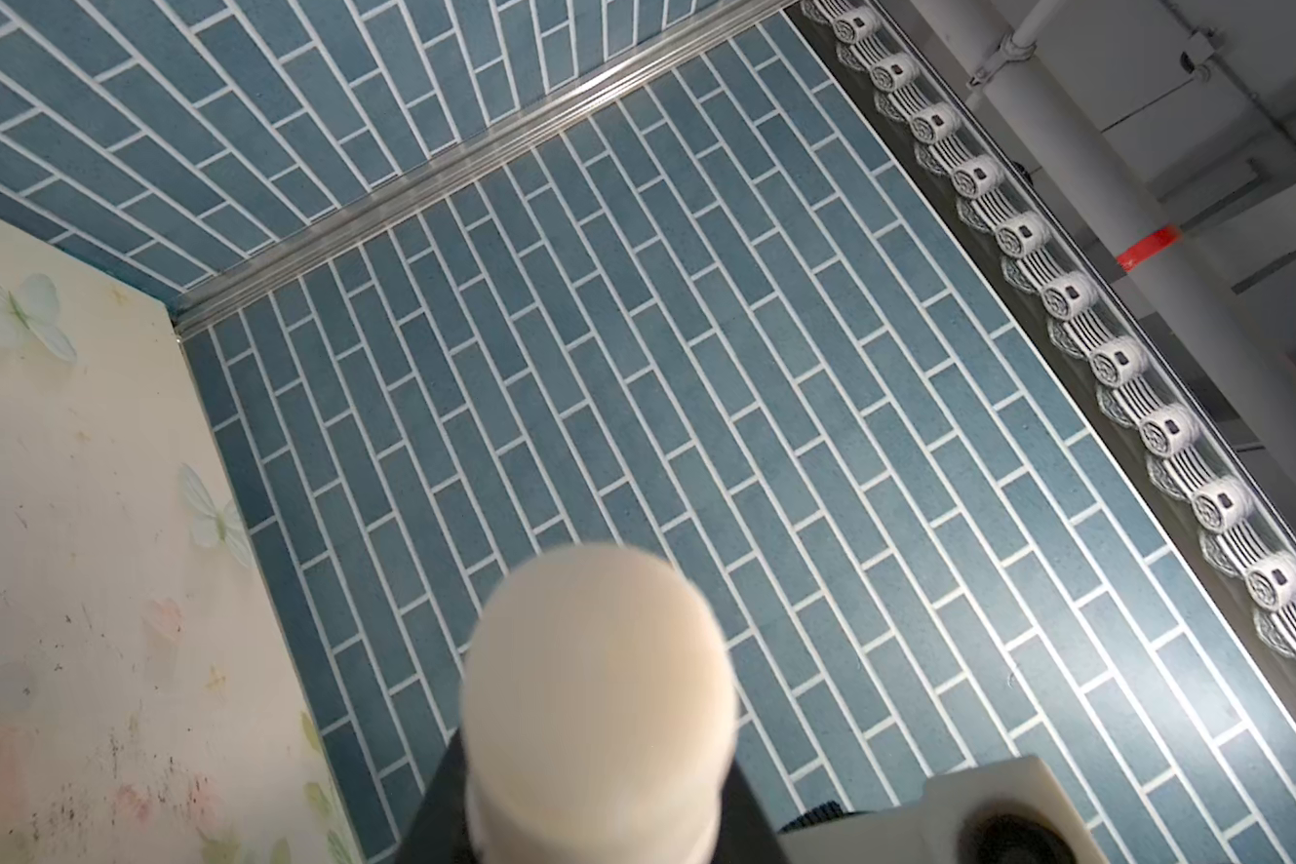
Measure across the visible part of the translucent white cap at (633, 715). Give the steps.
True size ≈ 2.5 cm
Endpoints: (462, 715), (736, 715)
Apparent size = 736 - 462 = 274 px
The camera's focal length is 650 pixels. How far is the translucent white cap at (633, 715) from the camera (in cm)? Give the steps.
Distance = focal length × true size / apparent size = 650 × 2.5 / 274 = 5.9 cm
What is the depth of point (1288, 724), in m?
0.62
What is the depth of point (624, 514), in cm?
69.8
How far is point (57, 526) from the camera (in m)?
0.45
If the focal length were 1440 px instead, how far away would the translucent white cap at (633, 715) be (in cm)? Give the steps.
Distance = focal length × true size / apparent size = 1440 × 2.5 / 274 = 13.1 cm
